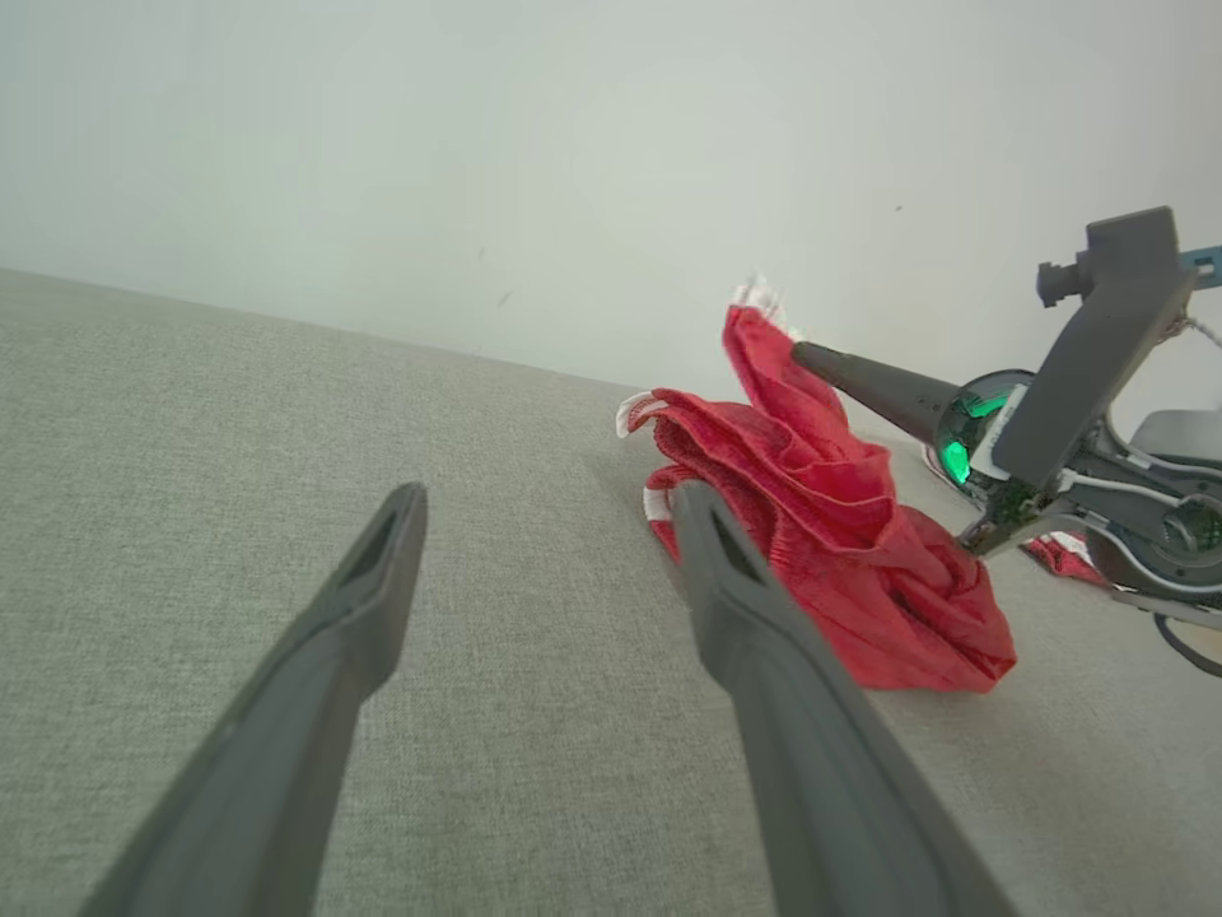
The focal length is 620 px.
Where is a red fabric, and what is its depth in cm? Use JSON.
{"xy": [890, 587], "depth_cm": 23.3}
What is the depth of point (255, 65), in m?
0.428
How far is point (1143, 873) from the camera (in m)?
0.220
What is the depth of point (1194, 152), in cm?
63.9
